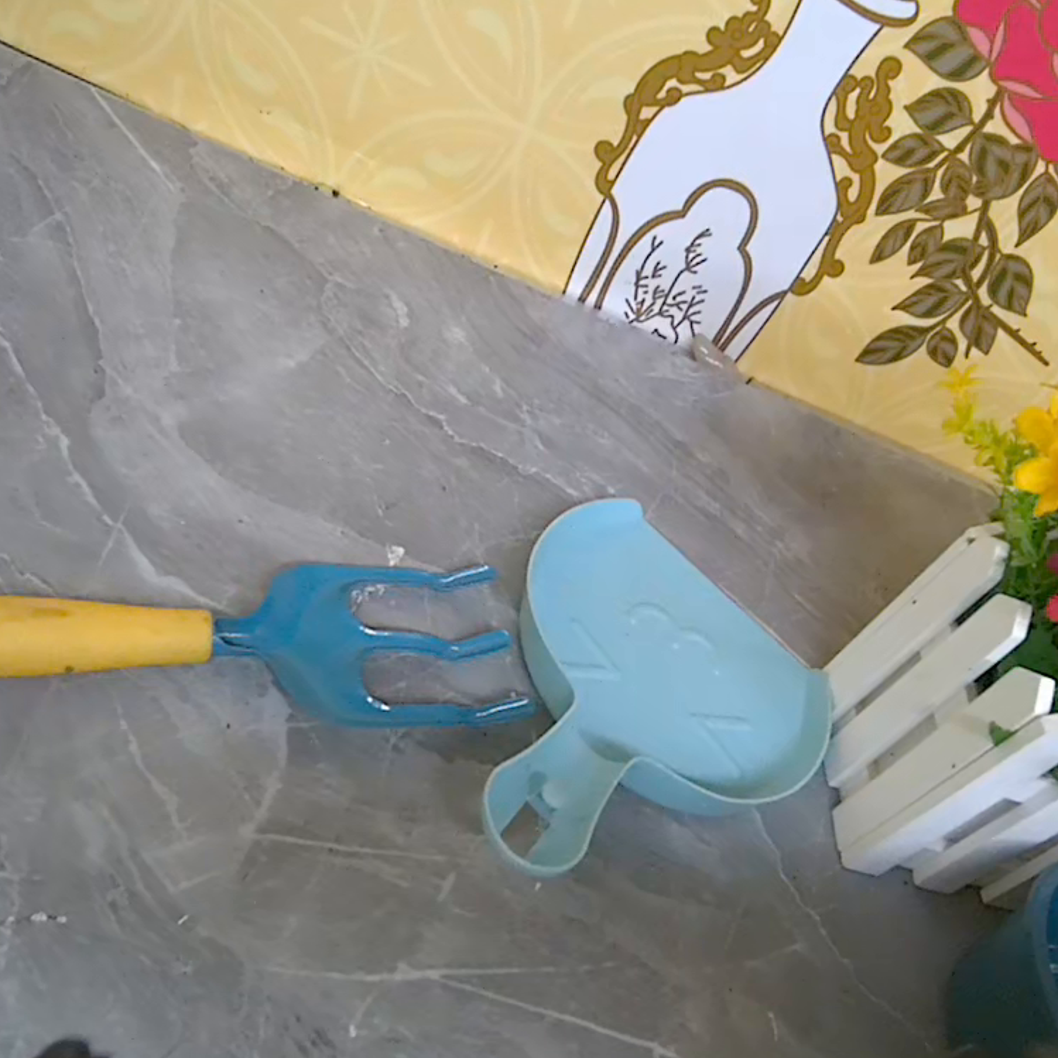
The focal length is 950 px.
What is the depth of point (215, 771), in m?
0.312
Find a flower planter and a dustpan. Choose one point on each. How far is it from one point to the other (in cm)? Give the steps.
Flower planter: at (954, 738), depth ≈ 35.1 cm
Dustpan: at (690, 708), depth ≈ 40.9 cm
Gap across the image ≈ 9.0 cm
Depth gap = 40.9 − 35.1 = 5.8 cm
Total distance = √(gap across the image² + depth gap²) = √(9.0² + 5.8²) = 10.7 cm
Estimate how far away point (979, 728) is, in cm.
33.8
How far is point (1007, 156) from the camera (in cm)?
52.1
